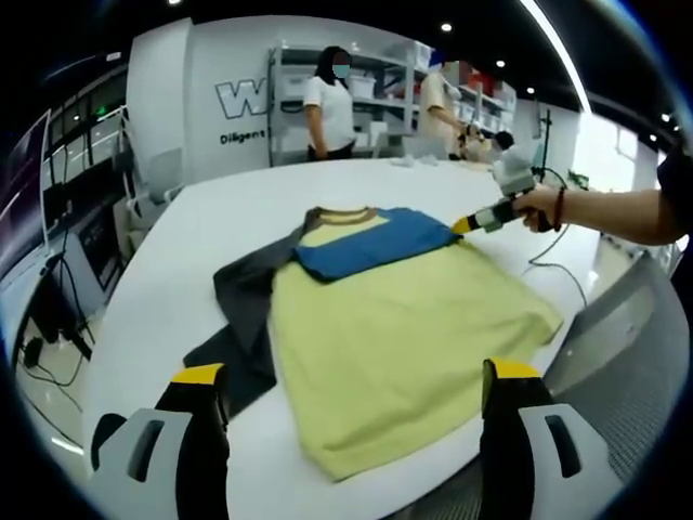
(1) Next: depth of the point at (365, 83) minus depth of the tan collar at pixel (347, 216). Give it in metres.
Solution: It's 1.42 m deeper.
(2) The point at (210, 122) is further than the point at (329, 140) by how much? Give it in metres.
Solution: About 0.37 m.
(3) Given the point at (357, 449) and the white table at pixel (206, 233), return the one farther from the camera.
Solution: The white table at pixel (206, 233) is more distant.
